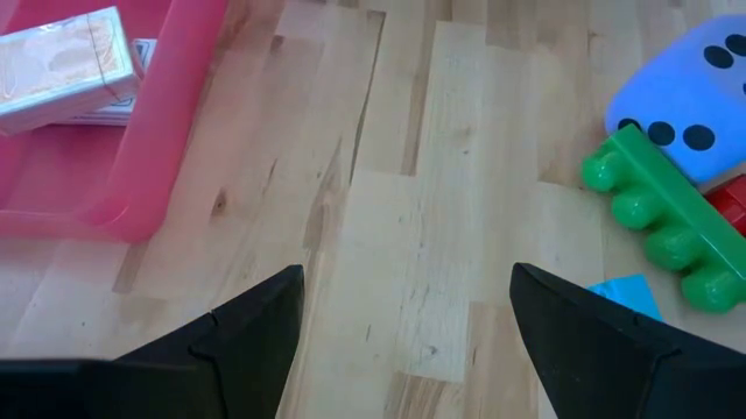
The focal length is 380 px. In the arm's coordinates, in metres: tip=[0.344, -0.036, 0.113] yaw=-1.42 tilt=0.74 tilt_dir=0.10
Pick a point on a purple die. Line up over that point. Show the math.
Purple die: pixel (680, 99)
Spot straight below the gripper: (384, 326)
Error right in the picture: about 0.175 m
Error up in the picture: about 0.125 m
Picture right, in the arm's axes = (cos(yaw), sin(yaw)) = (cos(-1.42), sin(-1.42)) = (0.150, -0.989)
Picture up, in the arm's axes = (-sin(yaw), cos(yaw)) = (0.989, 0.150)
Move = error right * picture right + error up * picture up = 0.175 * (0.150, -0.989) + 0.125 * (0.989, 0.150) = (0.150, -0.154) m
Goal = tip + move = (0.344, -0.036) + (0.150, -0.154) = (0.494, -0.190) m
Length of the move = sqrt(0.150^2 + (-0.154)^2) = 0.215 m
Lined up already (within 0.02 m)? 0.215 >= 0.02, so no
